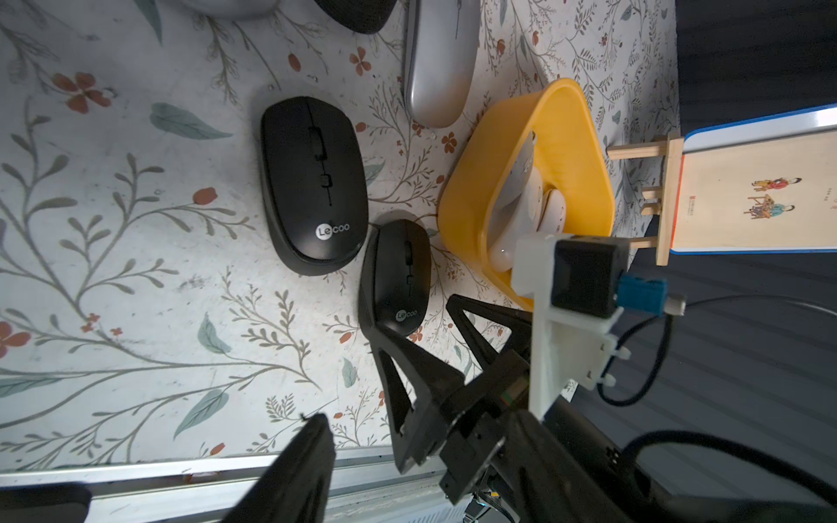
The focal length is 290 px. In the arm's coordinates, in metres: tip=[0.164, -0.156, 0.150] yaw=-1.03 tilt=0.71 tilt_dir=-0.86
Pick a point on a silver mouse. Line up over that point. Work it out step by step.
Silver mouse: at (443, 22)
Spot straight below the gripper: (284, 285)
Error right in the image ≈ 0.111 m
Error up in the image ≈ 0.148 m
Image right, in the arm's axes = (cos(yaw), sin(yaw)) = (cos(-1.03), sin(-1.03)) = (0.515, -0.857)
Image up, in the arm's axes = (-sin(yaw), cos(yaw)) = (0.857, 0.515)
Move = error right × image right + error up × image up = 0.111 × (0.515, -0.857) + 0.148 × (0.857, 0.515) = (0.184, -0.019) m
Target = tip + move = (0.164, -0.156) + (0.184, -0.019) = (0.348, -0.175) m
Length of the move = √(0.184² + (-0.019)²) = 0.185 m
Already lined up (within 0.02 m)? 0.185 ≥ 0.02, so no
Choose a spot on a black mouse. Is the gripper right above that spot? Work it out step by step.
Black mouse: at (312, 162)
Spot straight below the gripper: (284, 285)
Error right in the image ≈ 0.018 m
Error up in the image ≈ 0.072 m
Image right, in the arm's axes = (cos(yaw), sin(yaw)) = (cos(-1.03), sin(-1.03)) = (0.515, -0.857)
Image up, in the arm's axes = (-sin(yaw), cos(yaw)) = (0.857, 0.515)
Move = error right × image right + error up × image up = 0.018 × (0.515, -0.857) + 0.072 × (0.857, 0.515) = (0.071, 0.022) m
Target = tip + move = (0.164, -0.156) + (0.071, 0.022) = (0.235, -0.134) m
Length of the move = √(0.071² + 0.022²) = 0.074 m
Lined up (within 0.02 m)? 0.074 ≥ 0.02, so no
